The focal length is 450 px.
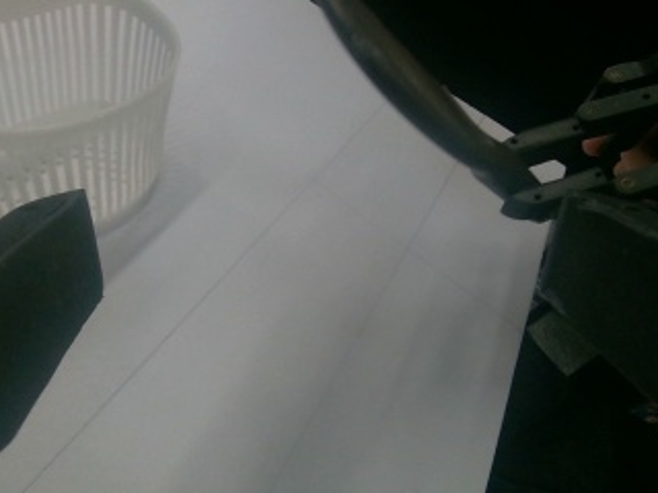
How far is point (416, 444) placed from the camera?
0.874 feet

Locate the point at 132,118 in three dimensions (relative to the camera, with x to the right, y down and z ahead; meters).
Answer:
(-0.096, -0.063, 0.210)

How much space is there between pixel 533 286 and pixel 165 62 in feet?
1.080

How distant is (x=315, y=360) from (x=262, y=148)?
17.5 cm

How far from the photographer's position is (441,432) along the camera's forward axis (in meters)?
0.277

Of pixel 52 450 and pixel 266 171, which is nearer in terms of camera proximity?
pixel 52 450

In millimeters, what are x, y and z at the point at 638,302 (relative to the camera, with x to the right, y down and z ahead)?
(48, 9, 73)

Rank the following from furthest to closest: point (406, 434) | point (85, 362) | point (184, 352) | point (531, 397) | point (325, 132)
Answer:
point (325, 132)
point (531, 397)
point (406, 434)
point (184, 352)
point (85, 362)

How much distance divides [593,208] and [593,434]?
0.314 metres

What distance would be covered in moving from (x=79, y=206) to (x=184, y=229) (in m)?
0.215

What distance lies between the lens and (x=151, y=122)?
0.231 meters

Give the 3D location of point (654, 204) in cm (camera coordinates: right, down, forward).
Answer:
(13.8, -1.8, 20.1)

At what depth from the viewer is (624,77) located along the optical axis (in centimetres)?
21.8

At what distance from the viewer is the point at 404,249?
1.154 ft

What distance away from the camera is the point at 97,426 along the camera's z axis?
0.675 ft

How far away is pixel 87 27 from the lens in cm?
25.4

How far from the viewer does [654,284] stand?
0.070 meters

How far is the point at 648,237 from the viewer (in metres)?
0.071

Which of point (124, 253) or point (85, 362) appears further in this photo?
point (124, 253)

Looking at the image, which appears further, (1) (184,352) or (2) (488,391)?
(2) (488,391)

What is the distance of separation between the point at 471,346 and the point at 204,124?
0.260m

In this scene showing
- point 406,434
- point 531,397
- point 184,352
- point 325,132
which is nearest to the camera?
point 184,352

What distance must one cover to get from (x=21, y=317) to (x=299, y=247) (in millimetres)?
253
